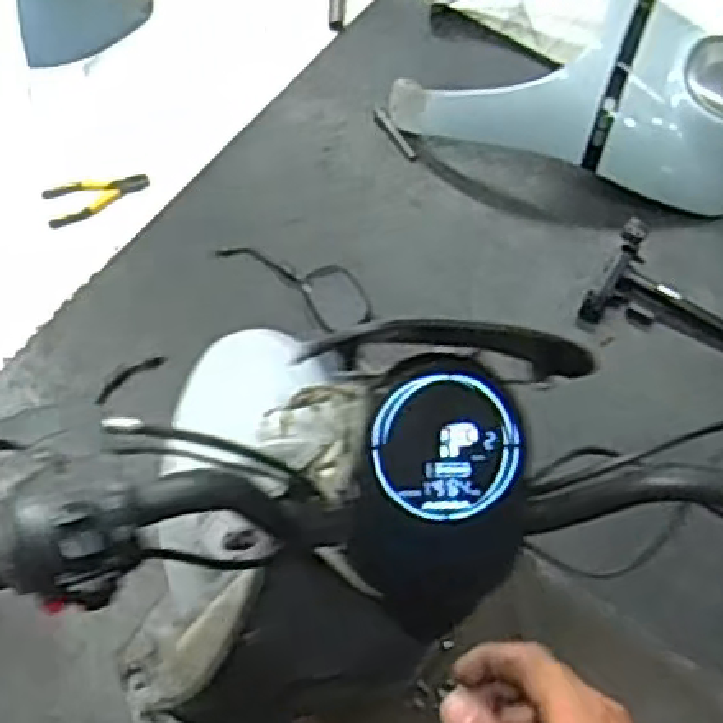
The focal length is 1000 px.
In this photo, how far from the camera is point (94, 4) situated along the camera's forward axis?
1.86m

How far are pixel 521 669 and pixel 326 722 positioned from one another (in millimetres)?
638

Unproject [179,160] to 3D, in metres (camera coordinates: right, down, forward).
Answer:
(-0.337, -0.375, 1.838)

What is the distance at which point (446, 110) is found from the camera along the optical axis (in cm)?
177.7

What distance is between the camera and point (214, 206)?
1.78 metres

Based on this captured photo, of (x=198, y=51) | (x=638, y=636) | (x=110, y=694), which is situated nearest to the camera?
(x=638, y=636)

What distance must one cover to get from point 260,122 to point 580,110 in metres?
0.60

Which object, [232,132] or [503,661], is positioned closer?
[503,661]

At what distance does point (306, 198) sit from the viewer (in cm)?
177.6

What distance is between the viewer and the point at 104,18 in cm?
189.5

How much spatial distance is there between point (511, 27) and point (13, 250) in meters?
1.03

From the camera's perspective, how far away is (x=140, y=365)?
1.68 m

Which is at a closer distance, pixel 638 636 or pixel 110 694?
pixel 638 636

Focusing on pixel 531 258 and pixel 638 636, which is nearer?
pixel 638 636

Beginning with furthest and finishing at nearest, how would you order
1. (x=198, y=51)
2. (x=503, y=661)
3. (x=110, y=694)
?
(x=198, y=51)
(x=110, y=694)
(x=503, y=661)

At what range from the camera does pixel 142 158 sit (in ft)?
6.06

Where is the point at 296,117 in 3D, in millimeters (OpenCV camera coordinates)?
(-122, -458, 1843)

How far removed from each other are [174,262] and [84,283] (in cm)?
16.5

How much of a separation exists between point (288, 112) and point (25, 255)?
544 mm

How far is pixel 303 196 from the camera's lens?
1.78 meters

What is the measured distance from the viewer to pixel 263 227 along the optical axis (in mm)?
1753

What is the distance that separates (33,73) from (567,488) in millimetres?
1655

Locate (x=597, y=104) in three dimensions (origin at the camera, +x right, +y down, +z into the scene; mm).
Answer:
(388, -423, 1602)
